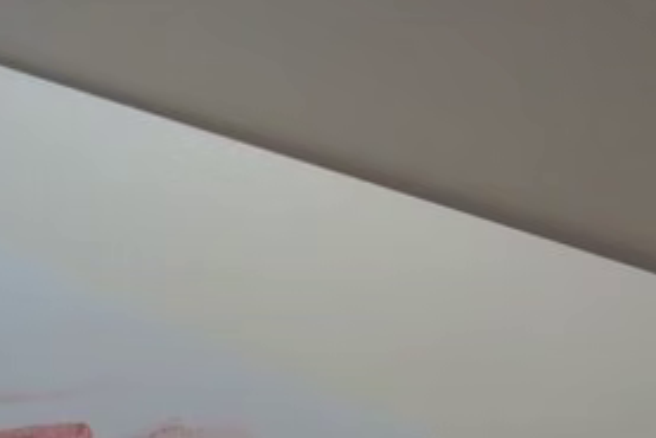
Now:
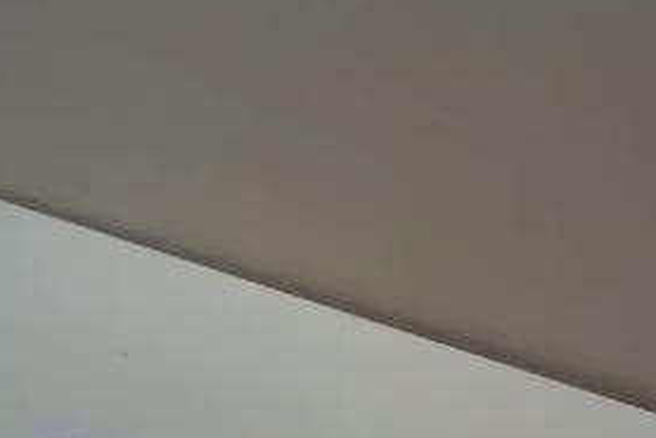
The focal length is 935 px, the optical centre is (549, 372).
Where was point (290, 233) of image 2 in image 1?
[113, 43]
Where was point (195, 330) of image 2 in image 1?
[14, 133]
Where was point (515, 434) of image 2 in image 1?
[324, 226]
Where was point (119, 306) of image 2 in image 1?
out of view
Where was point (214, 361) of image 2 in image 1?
[32, 159]
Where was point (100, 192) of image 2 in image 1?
out of view
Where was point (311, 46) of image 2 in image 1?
out of view
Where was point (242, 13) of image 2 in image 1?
out of view
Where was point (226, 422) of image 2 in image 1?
[40, 211]
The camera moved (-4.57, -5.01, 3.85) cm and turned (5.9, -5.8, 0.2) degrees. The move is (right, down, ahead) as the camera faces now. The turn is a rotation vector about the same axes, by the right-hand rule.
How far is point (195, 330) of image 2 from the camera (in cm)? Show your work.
Match in image 1: (14, 133)
Lens distortion: too large to triangulate
Depth by eye ≈ 47.3 cm
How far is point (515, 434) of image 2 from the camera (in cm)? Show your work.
Match in image 1: (324, 226)
Lens distortion: small
Without the rotation = (324, 226) rotated by (-5.9, 5.8, -0.2) degrees = (424, 326)
Parallax in y = 326 − 434 = -108 px
Pixels from centre = 326 − 372 = -46 px
Depth = (focal length × move down − pixels from centre × move ahead) ÷ parallax = (935 × (-5.01) − (-46) × 3.85) ÷ (-108) = (-4684.35 − (-177.1)) ÷ (-108) = -4507.25 ÷ (-108) = 41.7 cm
